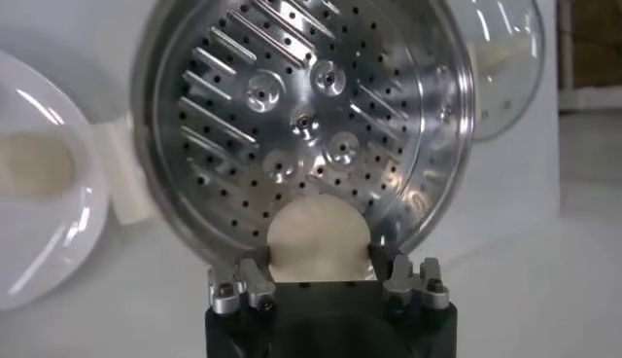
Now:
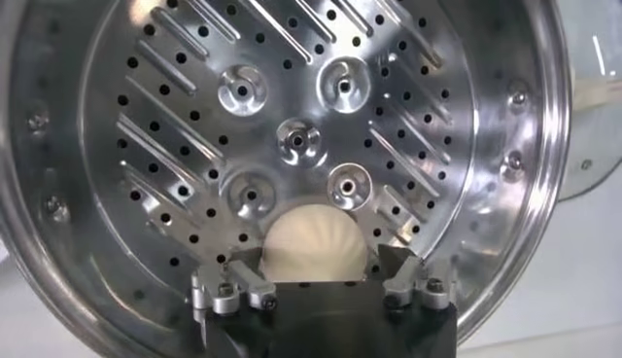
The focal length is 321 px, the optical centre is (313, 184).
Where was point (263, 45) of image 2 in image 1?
[270, 60]
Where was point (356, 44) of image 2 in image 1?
[331, 49]
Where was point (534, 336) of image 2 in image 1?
[493, 244]
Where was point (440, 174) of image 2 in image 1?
[403, 128]
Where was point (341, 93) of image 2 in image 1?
[328, 84]
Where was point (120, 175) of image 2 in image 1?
[189, 168]
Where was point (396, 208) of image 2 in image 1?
[377, 157]
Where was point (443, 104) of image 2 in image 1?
[397, 79]
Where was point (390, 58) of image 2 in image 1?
[356, 55]
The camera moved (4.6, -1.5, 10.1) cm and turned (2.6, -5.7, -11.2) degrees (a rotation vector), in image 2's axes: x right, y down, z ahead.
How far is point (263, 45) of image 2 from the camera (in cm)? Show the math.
In image 1: (270, 60)
Lens distortion: small
Corrected for the turn = (270, 60) rotated by (-2.6, 5.7, 11.2) degrees = (325, 74)
Parallax in x = 325 - 263 = 62 px
Pixels from centre = 325 - 313 = 12 px
Depth = (focal length * move right - pixels from centre * move ahead) / parallax = (321 * 4.6 - 12 * 10.1) / 62 = (1476.6 - 121.2) / 62 = 1355.4 / 62 = 21.9 cm
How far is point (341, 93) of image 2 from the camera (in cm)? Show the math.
In image 1: (328, 84)
Lens distortion: small
Corrected for the turn = (328, 84) rotated by (-2.6, 5.7, 11.2) degrees = (377, 106)
Parallax in x = 377 - 341 = 36 px
Pixels from centre = 377 - 313 = 64 px
Depth = (focal length * move right - pixels from centre * move ahead) / parallax = (321 * 4.6 - 64 * 10.1) / 36 = (1476.6 - 646.4) / 36 = 830.2 / 36 = 23.1 cm
